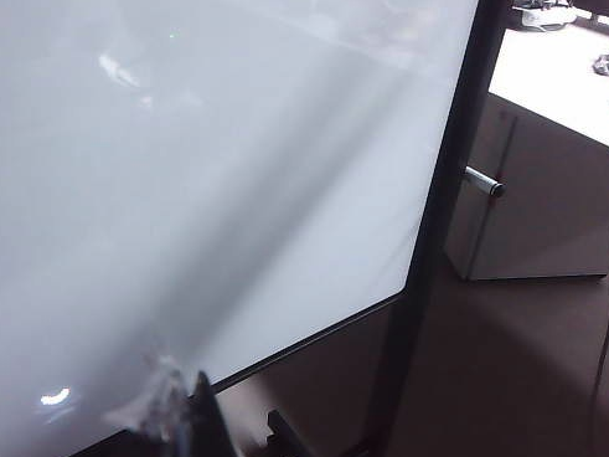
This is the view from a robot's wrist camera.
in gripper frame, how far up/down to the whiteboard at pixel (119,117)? 8.2 cm down.
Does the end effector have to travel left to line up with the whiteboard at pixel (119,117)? yep
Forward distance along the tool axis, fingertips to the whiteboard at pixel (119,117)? About 30.0 cm.
